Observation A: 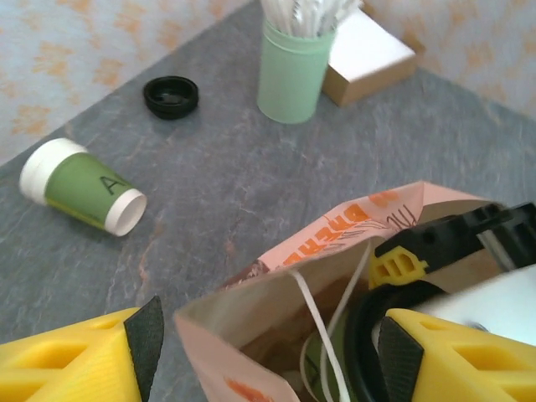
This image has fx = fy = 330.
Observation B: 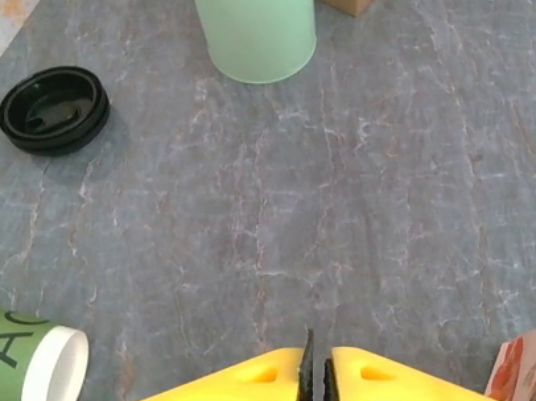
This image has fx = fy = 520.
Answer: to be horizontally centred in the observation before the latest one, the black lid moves right.
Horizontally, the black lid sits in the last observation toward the left.
